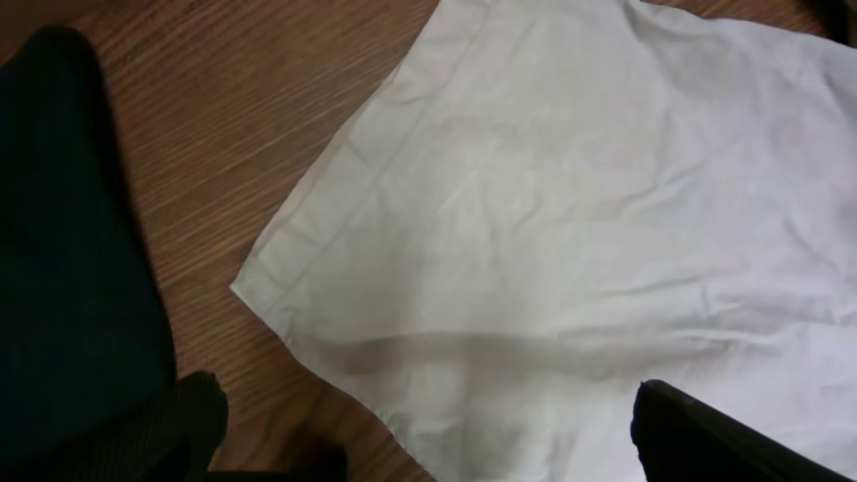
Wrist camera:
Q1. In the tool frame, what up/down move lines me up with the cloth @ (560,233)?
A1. Down: 3.4 cm

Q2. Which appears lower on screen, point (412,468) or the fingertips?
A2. Point (412,468)

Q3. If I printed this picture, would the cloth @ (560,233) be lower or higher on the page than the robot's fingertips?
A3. Higher

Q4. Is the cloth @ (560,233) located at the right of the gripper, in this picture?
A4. Yes

